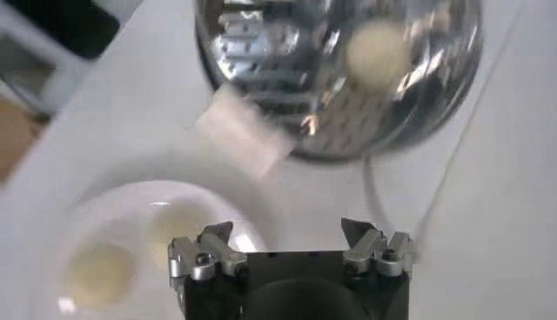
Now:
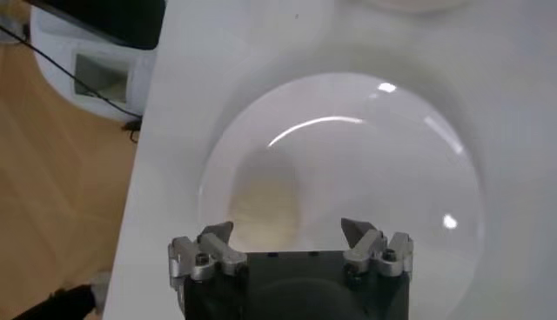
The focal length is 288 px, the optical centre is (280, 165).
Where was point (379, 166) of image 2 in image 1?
hidden
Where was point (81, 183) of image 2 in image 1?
out of view
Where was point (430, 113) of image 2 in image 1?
[253, 233]
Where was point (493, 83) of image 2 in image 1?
[308, 222]
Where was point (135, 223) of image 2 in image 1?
out of view
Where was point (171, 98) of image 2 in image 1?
[57, 153]
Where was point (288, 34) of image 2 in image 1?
[175, 137]
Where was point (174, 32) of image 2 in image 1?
[81, 101]
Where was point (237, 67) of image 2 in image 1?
[124, 147]
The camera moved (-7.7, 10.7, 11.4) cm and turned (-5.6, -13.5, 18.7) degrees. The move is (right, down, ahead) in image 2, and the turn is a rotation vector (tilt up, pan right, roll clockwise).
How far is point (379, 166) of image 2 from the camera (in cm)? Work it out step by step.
Same point in image 1: hidden, so can't triangulate
Depth ≈ 33.1 cm
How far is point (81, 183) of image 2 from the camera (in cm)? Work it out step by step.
Same point in image 1: out of view, so can't triangulate
Depth ≈ 111.5 cm
